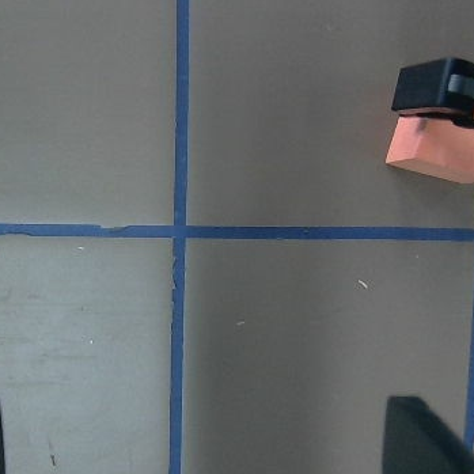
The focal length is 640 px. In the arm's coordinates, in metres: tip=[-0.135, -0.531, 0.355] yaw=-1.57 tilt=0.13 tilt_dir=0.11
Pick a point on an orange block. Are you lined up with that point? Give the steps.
Orange block: at (436, 148)
Where the gripper would land: (178, 270)
Error right in the picture: about 0.179 m
Error up in the picture: about 0.088 m
Picture right, in the arm's axes = (cos(yaw), sin(yaw)) = (cos(-1.57), sin(-1.57)) = (0.001, -1.000)
Picture up, in the arm's axes = (-sin(yaw), cos(yaw)) = (1.000, 0.001)
Move = error right * picture right + error up * picture up = 0.179 * (0.001, -1.000) + 0.088 * (1.000, 0.001) = (0.088, -0.179) m
Goal = tip + move = (-0.135, -0.531) + (0.088, -0.179) = (-0.047, -0.710) m
Length of the move = sqrt(0.088^2 + (-0.179)^2) = 0.199 m
Lined up (within 0.02 m)? 0.199 >= 0.02, so no
